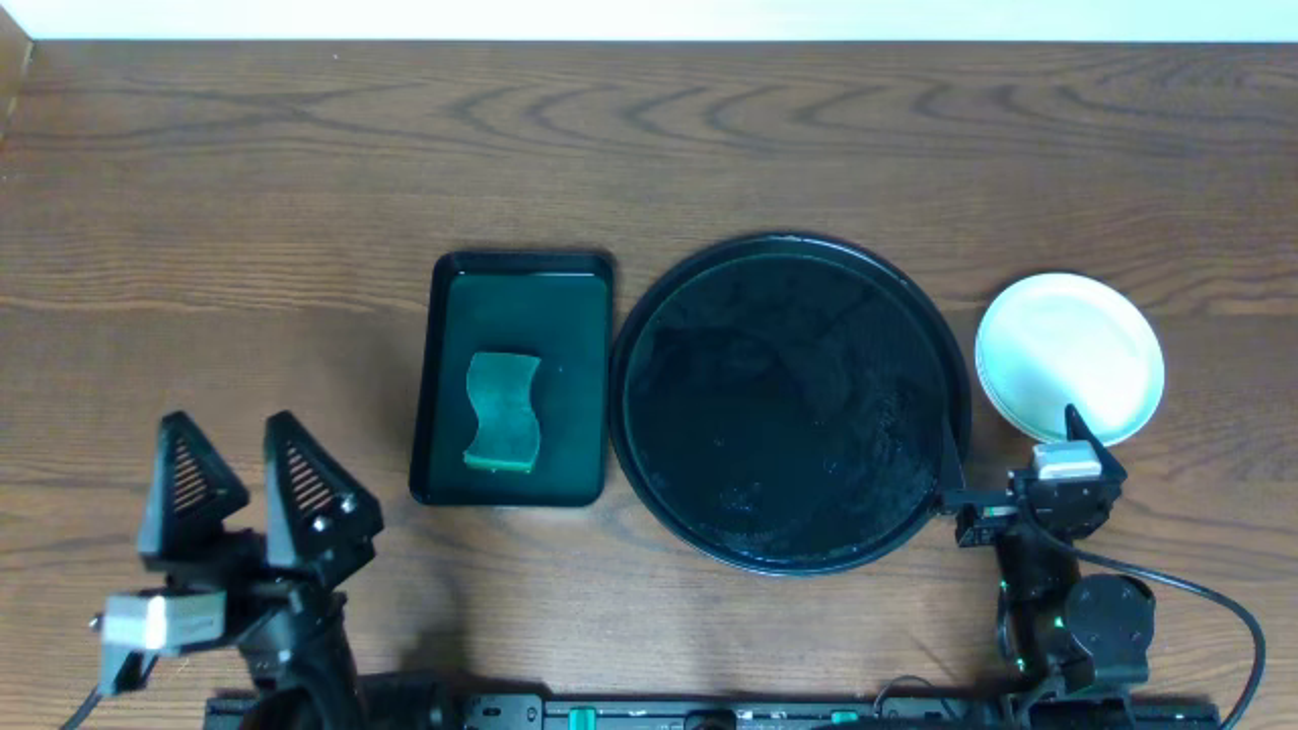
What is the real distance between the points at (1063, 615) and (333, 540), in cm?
45.3
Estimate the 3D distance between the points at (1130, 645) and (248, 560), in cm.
53.1
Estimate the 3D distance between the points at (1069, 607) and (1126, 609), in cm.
3.6
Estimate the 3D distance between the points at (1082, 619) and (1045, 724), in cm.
9.4
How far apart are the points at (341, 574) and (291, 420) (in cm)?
9.0
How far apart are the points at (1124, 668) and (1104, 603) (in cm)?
4.0
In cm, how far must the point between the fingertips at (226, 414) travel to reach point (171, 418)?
3.8
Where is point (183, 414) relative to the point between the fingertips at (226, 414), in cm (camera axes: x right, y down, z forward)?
-3.3, 0.1, 1.9
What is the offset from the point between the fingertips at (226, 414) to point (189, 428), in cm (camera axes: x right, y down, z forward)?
-3.1, 0.9, 2.3
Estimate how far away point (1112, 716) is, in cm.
63.6
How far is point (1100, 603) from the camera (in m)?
0.596
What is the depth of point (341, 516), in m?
0.508
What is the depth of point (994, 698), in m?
0.717
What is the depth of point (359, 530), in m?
0.506
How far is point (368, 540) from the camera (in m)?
0.528
